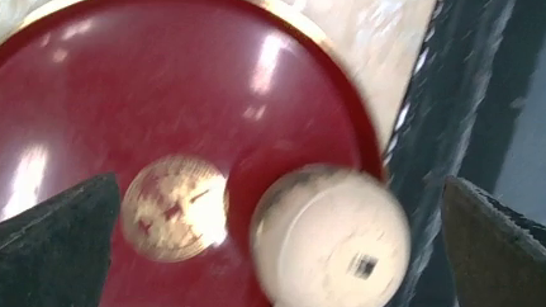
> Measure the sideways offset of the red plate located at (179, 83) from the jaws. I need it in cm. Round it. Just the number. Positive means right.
-8
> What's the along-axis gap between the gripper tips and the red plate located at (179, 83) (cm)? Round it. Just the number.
17
